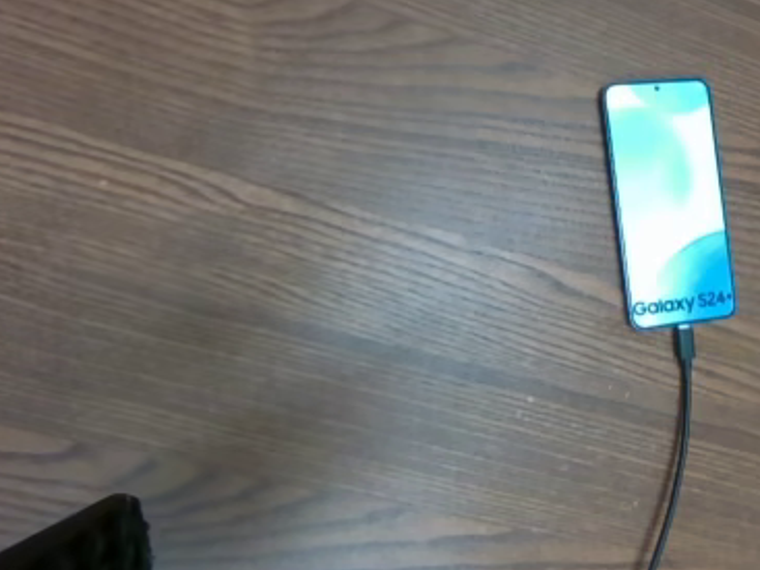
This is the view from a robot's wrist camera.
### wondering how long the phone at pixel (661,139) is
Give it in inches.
6 in

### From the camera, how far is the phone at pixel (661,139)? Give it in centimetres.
43 cm

